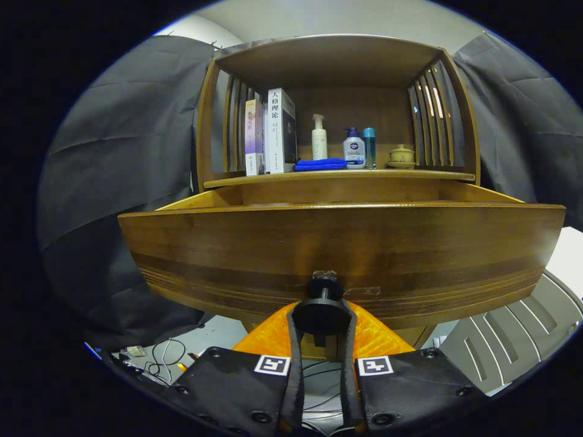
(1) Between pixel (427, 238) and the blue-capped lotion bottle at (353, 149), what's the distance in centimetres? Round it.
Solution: Roughly 46 cm.
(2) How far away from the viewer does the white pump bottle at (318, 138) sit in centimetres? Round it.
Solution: Estimated at 54 cm.
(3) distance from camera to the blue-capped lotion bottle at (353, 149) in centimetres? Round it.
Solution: Looks like 50 cm.
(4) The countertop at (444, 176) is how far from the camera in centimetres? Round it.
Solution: Somewhere near 28 cm.
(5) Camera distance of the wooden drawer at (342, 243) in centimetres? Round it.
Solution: Estimated at 12 cm.
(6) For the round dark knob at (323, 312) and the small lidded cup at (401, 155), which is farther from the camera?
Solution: The small lidded cup is further away.
